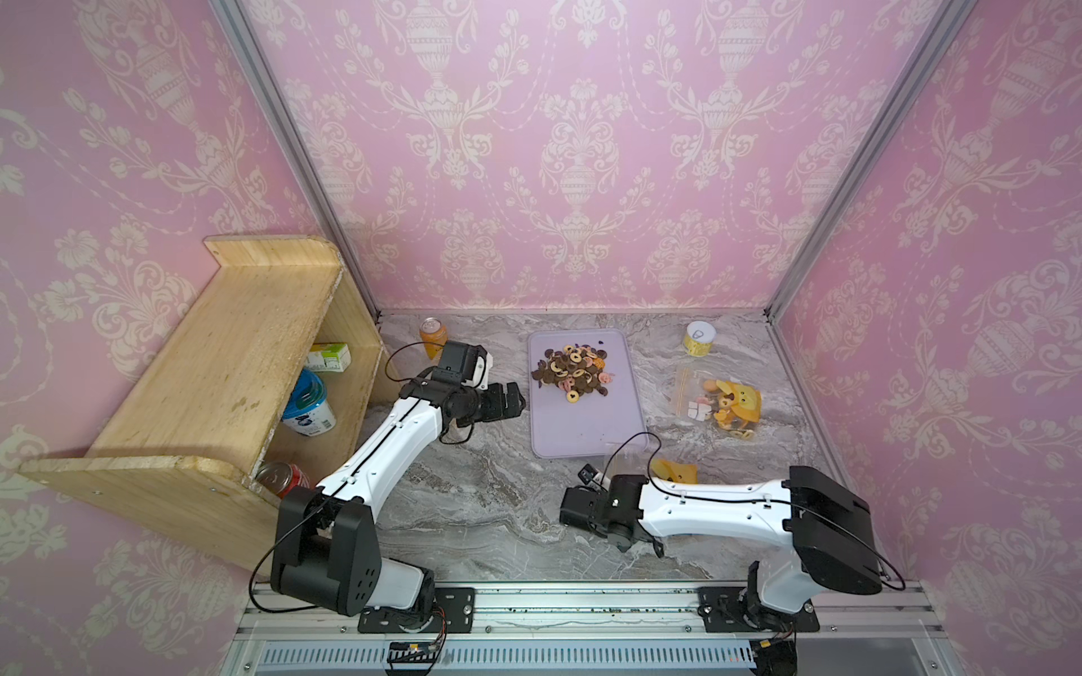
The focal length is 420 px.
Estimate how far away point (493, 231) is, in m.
1.055
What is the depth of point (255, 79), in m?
0.768
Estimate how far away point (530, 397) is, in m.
1.029
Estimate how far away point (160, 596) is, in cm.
60.3
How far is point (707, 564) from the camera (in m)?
0.802
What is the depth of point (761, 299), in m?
1.250
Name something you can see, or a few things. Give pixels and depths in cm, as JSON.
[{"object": "yellow tin can", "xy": [699, 337], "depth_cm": 109.9}, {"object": "green white carton box", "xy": [332, 357], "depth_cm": 79.1}, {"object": "blue lid white tub", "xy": [307, 413], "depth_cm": 68.3}, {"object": "wooden shelf unit", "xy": [277, 358], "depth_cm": 58.3}]
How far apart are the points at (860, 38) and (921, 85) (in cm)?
15.3
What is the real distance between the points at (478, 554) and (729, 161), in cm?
98.0
